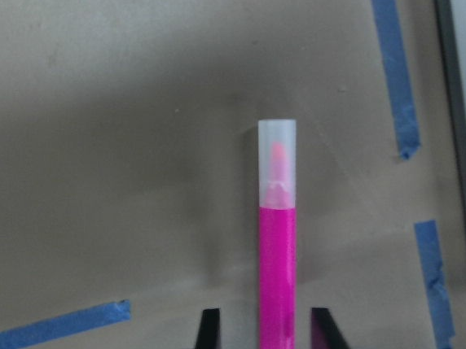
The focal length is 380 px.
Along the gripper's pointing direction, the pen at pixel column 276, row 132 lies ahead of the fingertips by 0.6 cm.
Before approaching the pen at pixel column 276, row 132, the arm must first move 0.4 cm right and 8.4 cm up.
